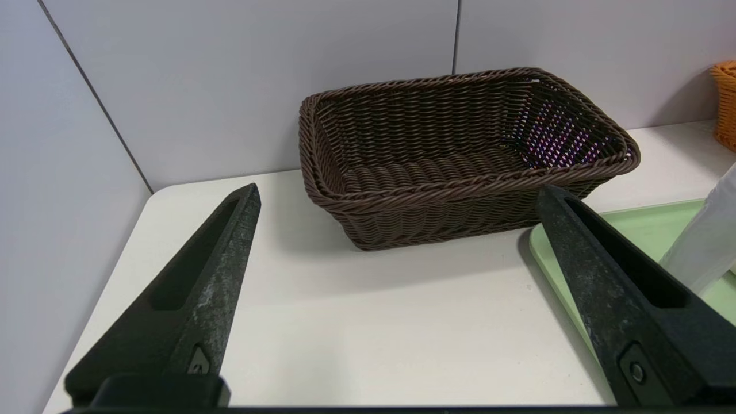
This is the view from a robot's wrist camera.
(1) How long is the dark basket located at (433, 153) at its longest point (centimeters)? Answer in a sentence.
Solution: It's about 29.4 centimeters long.
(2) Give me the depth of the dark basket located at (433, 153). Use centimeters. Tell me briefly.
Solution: 47.8 centimeters or so.
